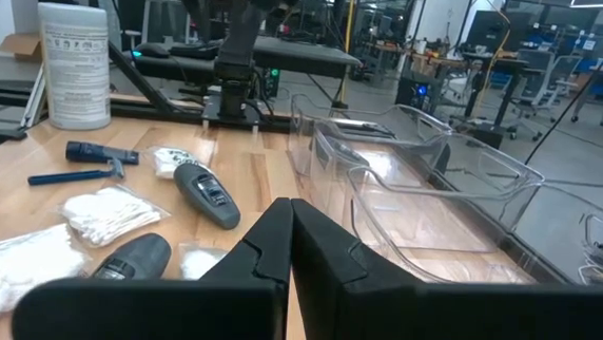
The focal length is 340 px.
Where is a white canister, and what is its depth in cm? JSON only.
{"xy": [74, 27], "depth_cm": 55.9}
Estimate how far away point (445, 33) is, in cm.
517.9
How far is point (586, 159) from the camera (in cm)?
390.7
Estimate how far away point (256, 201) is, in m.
0.475
